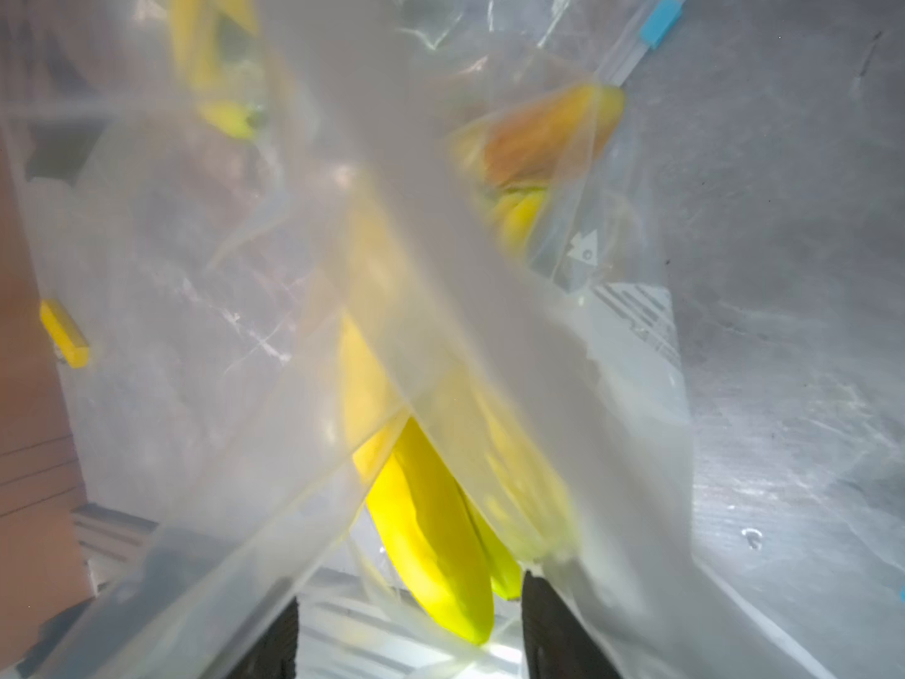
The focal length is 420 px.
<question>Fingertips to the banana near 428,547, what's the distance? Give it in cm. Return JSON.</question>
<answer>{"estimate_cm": 6.7}</answer>
